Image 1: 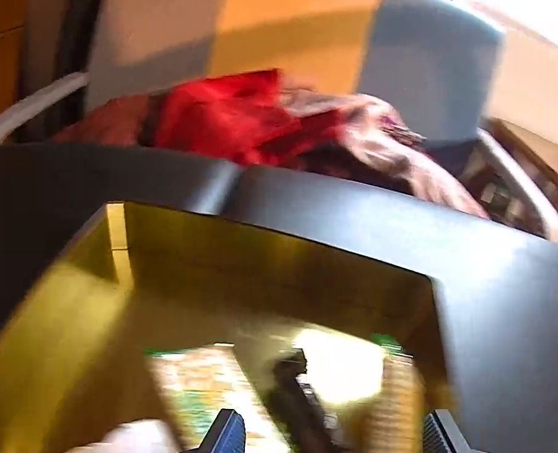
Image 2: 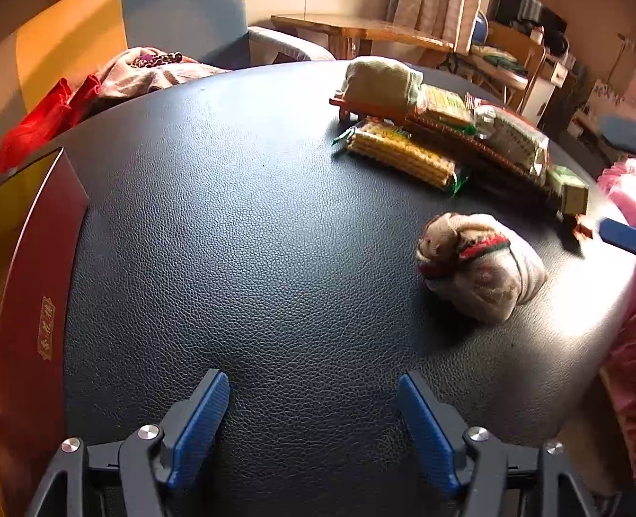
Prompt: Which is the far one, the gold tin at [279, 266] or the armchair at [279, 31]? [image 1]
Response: The armchair

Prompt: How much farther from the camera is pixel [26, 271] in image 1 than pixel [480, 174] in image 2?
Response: 8.4 cm

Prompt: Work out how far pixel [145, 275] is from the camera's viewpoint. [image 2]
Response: 14.6 cm

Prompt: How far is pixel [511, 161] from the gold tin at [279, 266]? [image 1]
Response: 81.6 cm

